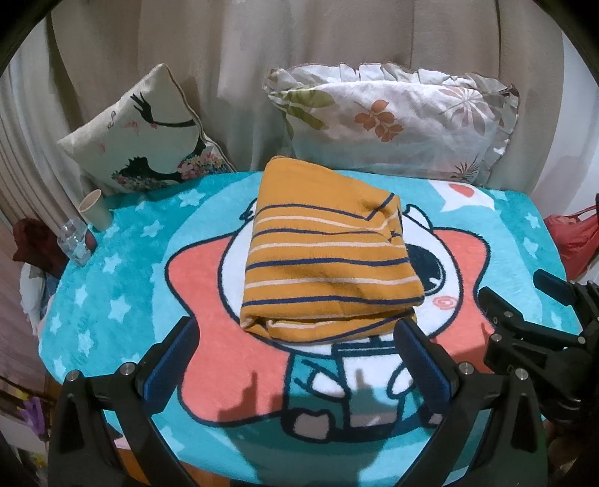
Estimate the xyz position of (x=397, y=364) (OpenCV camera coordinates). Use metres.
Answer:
(0.115, 0.130, 0.223)

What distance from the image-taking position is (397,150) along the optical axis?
364 mm

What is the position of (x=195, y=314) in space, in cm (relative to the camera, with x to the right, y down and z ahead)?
(-13.7, 8.6, 28.3)

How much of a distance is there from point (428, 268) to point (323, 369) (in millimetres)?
201

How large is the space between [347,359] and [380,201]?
207mm

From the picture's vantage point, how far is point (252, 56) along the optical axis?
11.46 inches

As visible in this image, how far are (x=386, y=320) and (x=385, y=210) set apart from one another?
14.4cm

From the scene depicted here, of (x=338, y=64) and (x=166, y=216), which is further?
(x=166, y=216)

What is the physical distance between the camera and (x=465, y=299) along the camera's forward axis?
0.255 m

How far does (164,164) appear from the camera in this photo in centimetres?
38.3

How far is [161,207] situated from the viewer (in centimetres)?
42.5

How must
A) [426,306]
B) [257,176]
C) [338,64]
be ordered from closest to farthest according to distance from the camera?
[426,306] → [338,64] → [257,176]

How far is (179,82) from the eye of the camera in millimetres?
302

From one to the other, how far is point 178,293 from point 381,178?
16.09 inches

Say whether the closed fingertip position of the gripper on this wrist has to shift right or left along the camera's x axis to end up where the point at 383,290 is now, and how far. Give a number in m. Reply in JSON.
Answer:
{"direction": "right", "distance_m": 0.086}

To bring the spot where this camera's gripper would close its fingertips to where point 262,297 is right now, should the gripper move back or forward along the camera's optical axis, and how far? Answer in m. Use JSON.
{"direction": "forward", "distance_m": 0.110}

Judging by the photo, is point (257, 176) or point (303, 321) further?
point (257, 176)

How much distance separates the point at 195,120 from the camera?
1.147 ft

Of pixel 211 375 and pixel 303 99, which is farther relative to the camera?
pixel 303 99

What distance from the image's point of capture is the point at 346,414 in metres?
0.197

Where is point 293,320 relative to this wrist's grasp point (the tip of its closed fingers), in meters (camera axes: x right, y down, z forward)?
(-0.004, 0.042, 0.115)

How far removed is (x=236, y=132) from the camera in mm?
429

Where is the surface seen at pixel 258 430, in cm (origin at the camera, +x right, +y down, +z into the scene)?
(-4.2, 19.5, 19.2)

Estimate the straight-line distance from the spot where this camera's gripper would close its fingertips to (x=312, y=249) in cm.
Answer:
11.7

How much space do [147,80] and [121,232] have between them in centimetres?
32.3

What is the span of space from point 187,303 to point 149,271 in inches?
4.33

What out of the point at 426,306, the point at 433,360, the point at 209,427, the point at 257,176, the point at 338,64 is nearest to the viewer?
the point at 433,360
